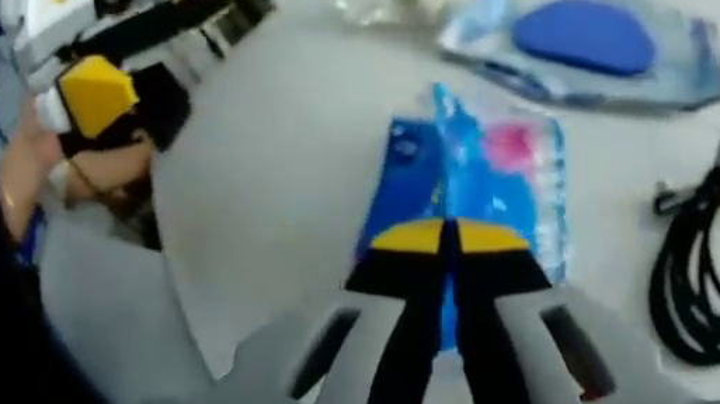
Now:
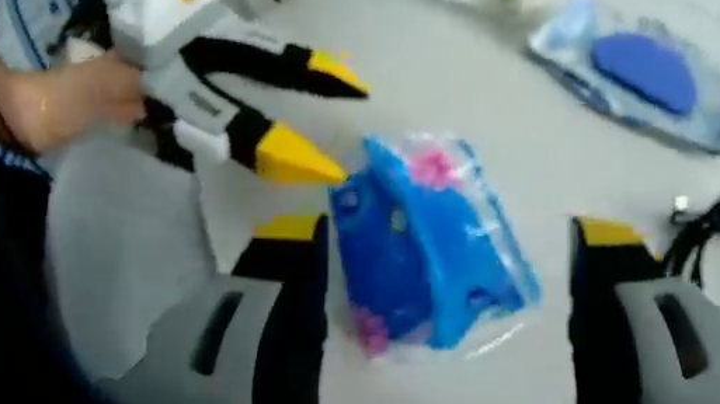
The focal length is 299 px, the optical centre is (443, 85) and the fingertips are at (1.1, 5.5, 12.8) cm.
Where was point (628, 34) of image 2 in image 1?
[555, 3]
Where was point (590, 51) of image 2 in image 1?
[513, 33]
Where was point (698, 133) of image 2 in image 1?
[667, 91]
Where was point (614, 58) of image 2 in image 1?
[542, 33]
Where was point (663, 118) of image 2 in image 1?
[619, 85]
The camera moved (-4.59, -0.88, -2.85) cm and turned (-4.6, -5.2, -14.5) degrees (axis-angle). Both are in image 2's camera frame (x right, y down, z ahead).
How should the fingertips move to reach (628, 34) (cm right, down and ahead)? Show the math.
Match in image 1: (555, 3)
Lens distortion: too large to triangulate
Depth ~ 24.2 cm
Right of the camera ~ 17.5 cm
Down from the camera ~ -4.9 cm
From the fingertips = (right, down, depth) - fingertips = (17.5, -4.9, 24.2) - (1.1, 5.5, 12.8) = (16.4, -10.4, 11.4) cm
Between the fingers? no
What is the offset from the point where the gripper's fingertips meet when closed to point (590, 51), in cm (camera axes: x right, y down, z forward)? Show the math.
Match in image 1: (513, 33)
Lens distortion: too large to triangulate
Depth ~ 24.1 cm
Right of the camera ~ 13.0 cm
Down from the camera ~ -3.1 cm
From the fingertips = (right, down, depth) - fingertips = (13.0, -3.1, 24.1) - (1.1, 5.5, 12.8) = (11.9, -8.6, 11.3) cm
Between the fingers? no
